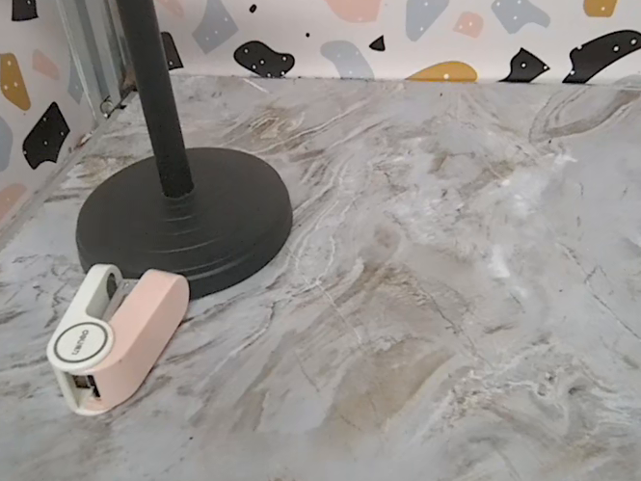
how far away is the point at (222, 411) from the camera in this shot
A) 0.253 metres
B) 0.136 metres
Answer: A)
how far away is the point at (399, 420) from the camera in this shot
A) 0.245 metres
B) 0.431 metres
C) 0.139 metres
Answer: A)
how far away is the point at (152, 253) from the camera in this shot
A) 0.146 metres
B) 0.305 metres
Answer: B)
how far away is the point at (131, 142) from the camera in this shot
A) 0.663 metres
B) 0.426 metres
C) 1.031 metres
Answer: B)
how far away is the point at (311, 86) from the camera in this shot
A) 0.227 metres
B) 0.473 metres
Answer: B)
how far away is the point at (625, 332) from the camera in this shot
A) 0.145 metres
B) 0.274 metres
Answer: B)
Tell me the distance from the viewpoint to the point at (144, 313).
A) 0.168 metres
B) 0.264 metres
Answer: B)
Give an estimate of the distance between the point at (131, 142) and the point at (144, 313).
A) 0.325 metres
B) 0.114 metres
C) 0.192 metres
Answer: C)
